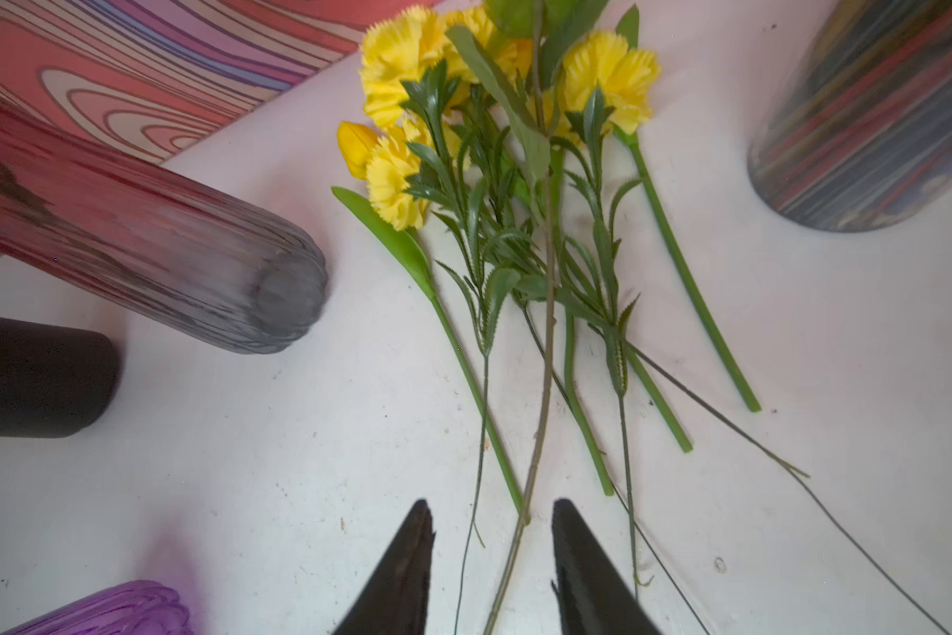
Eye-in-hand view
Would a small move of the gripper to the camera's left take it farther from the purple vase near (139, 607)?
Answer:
No.
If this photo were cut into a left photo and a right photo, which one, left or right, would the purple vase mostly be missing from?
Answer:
Right.
